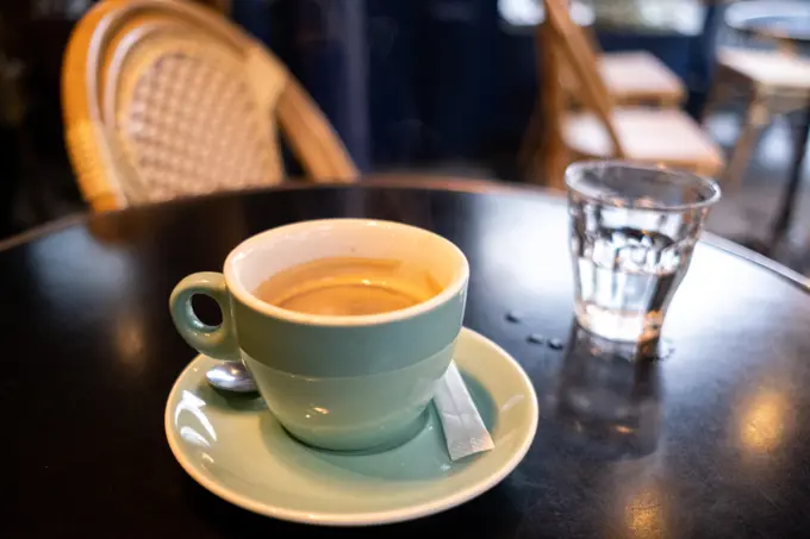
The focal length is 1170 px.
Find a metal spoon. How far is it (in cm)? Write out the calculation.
Position in the image: (231, 377)
Edge pixels: (206, 373), (255, 383)
Span in the image = √((255 - 206)² + (383 - 373)²) = 50 px
Actual span ≈ 2.1 cm
Distance = focal length × actual span / span in the image = 1170 × 2.1 / 50 = 49.1 cm
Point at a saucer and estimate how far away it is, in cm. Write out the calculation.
Position in the image: (348, 478)
Edge pixels: (176, 457), (530, 439)
Span in the image = √((530 - 176)² + (457 - 439)²) = 354 px
Actual span ≈ 13.7 cm
Distance = focal length × actual span / span in the image = 1170 × 13.7 / 354 = 45.3 cm
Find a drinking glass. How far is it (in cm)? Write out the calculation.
Position in the image: (633, 243)
Edge pixels: (611, 338), (647, 167)
Span in the image = √((647 - 611)² + (338 - 167)²) = 175 px
Actual span ≈ 9.0 cm
Distance = focal length × actual span / span in the image = 1170 × 9.0 / 175 = 60.2 cm
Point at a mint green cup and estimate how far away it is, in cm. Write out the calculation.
Position in the image: (334, 350)
Edge pixels: (169, 302), (450, 355)
Span in the image = √((450 - 169)² + (355 - 302)²) = 286 px
Actual span ≈ 10.9 cm
Distance = focal length × actual span / span in the image = 1170 × 10.9 / 286 = 44.6 cm
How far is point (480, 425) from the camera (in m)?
0.467
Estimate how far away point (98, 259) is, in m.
0.631
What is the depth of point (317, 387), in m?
0.436
